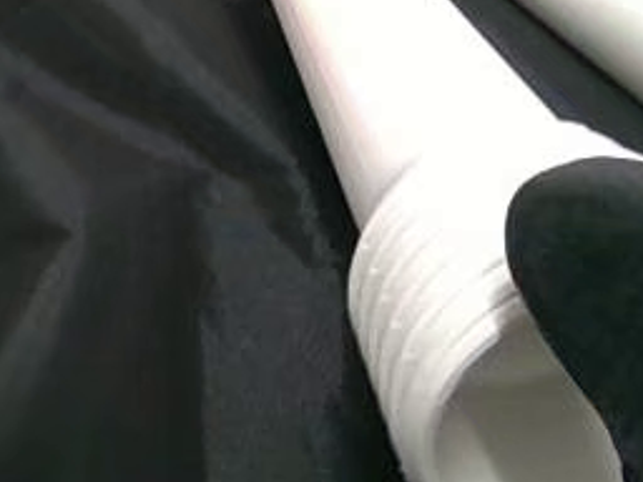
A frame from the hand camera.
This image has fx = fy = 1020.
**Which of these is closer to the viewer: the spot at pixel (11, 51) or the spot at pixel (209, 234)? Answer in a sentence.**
The spot at pixel (209, 234) is closer to the camera.

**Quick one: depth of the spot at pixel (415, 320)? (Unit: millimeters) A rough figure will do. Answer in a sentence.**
It's about 121 millimetres away.

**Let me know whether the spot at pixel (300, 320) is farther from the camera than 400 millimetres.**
no

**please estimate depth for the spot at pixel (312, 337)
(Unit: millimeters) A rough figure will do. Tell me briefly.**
175 millimetres, roughly.

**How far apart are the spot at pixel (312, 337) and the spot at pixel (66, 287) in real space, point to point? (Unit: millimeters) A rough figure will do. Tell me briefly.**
About 47 millimetres apart.

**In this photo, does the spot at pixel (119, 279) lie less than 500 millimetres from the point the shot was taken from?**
yes

